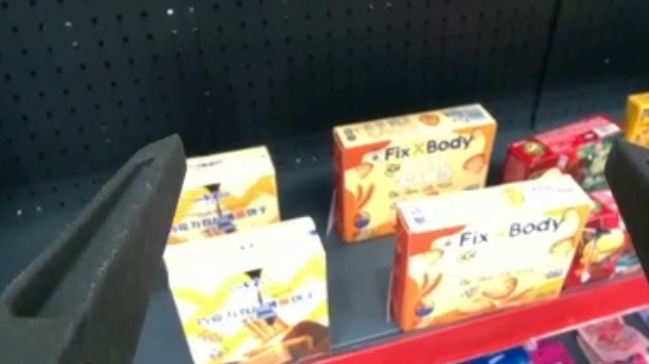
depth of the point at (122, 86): 61.9 cm.
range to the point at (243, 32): 61.6 cm.
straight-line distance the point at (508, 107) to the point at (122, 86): 51.1 cm.
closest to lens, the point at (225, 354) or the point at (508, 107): The point at (225, 354).
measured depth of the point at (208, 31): 60.5 cm.
